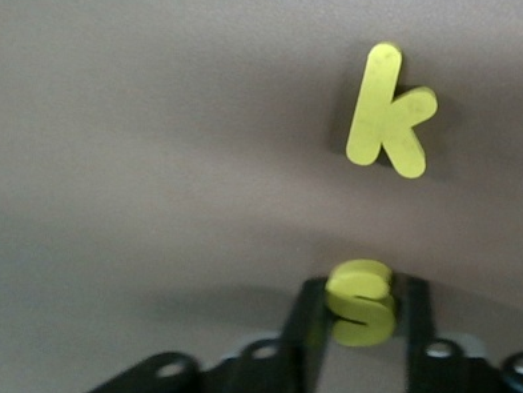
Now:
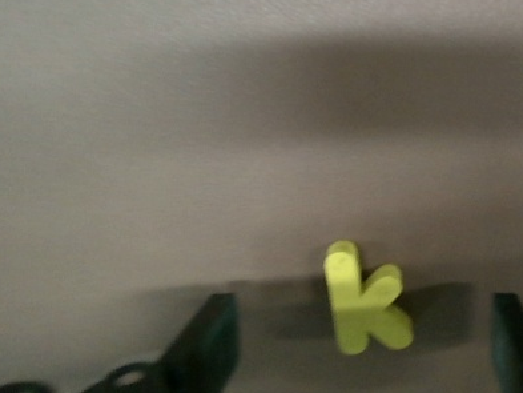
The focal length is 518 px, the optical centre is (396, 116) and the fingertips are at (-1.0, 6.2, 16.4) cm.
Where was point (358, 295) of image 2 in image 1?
[389, 102]
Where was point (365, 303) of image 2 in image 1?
[395, 112]
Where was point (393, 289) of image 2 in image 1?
[426, 110]
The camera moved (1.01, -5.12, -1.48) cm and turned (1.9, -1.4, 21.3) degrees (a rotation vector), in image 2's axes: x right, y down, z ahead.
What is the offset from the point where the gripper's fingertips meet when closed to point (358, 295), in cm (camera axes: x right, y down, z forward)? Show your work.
In image 1: (389, 102)
Lens distortion: small
With the camera's turn undone = (389, 102) rotated by (-1.9, 1.4, -21.3) degrees = (400, 120)
Disparity in y = 120 − 295 = -175 px
Pixels from centre = 120 − 116 = 4 px
Depth = (focal length × move down − pixels from centre × move ahead) / disparity = (518 × (-5.12) − 4 × (-1.48)) / (-175) = (-2652.16 − (-5.92)) / (-175) = -2646.24 / (-175) = 15.1 cm
Right of the camera = (x − centre x) × depth / focal length = (358 − 396) × 15.1 / 518 = -1.1 cm
Down from the camera = (y − centre y) × depth / focal length = (295 − 116) × 15.1 / 518 = 5.2 cm
From the fingertips = (right, down, depth) − fingertips = (-1.1, 5.2, 15.1) − (-1.0, 6.2, 16.4) = (-0.1, -1.0, -1.3) cm
Between the fingers? maybe
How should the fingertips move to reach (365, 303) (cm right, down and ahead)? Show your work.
In image 1: (395, 112)
Lens distortion: small
With the camera's turn undone = (395, 112) rotated by (-1.9, 1.4, -21.3) degrees = (409, 127)
Disparity in y = 127 − 303 = -176 px
Pixels from centre = 127 − 116 = 11 px
Depth = (focal length × move down − pixels from centre × move ahead) / disparity = (518 × (-5.12) − 11 × (-1.48)) / (-176) = (-2652.16 − (-16.28)) / (-176) = -2635.88 / (-176) = 15.0 cm
Right of the camera = (x − centre x) × depth / focal length = (365 − 396) × 15.0 / 518 = -0.9 cm
Down from the camera = (y − centre y) × depth / focal length = (303 − 116) × 15.0 / 518 = 5.4 cm
From the fingertips = (right, down, depth) − fingertips = (-0.9, 5.4, 15.0) − (-1.0, 6.2, 16.4) = (0.1, -0.8, -1.4) cm
Between the fingers? yes
